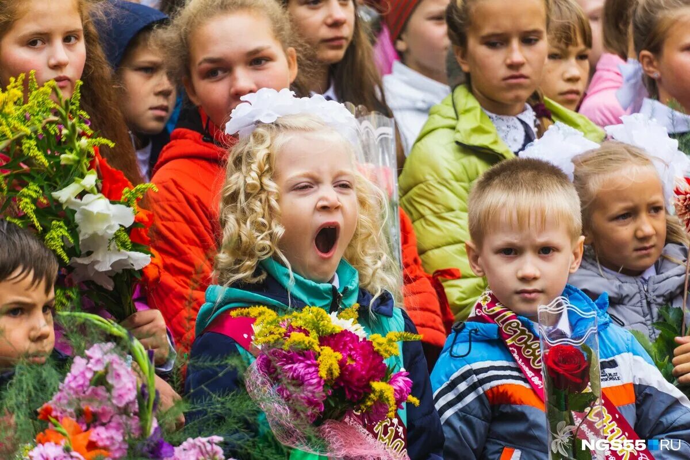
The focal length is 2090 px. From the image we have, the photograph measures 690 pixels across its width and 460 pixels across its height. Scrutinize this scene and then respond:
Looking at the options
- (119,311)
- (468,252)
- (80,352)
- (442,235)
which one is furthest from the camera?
(442,235)

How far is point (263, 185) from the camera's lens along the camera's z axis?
22.2 feet

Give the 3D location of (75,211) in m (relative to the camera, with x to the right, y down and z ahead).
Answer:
(-0.77, -0.05, 5.98)

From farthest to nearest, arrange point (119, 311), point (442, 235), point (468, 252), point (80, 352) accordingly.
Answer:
1. point (442, 235)
2. point (468, 252)
3. point (119, 311)
4. point (80, 352)

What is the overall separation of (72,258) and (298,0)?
185 inches

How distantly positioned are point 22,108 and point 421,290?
314 cm

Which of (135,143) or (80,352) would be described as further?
(135,143)

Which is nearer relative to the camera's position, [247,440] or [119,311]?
[247,440]

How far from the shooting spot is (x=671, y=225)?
9227 mm

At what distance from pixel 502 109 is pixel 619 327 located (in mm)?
2917

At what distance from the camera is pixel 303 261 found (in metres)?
6.64

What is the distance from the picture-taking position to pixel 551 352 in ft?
19.4

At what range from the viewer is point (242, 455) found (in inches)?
204

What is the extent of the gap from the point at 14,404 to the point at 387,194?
14.8 feet

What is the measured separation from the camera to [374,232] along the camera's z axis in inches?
291

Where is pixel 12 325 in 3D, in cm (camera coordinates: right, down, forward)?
(-88, 26, 556)

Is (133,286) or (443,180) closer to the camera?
(133,286)

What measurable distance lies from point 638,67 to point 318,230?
215 inches

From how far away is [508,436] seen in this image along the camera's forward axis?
709cm

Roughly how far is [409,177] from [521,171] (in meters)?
2.11

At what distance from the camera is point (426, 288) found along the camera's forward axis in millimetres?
8742

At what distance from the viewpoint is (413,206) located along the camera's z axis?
390 inches

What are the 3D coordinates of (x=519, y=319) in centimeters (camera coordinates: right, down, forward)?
(61, 31, 734)
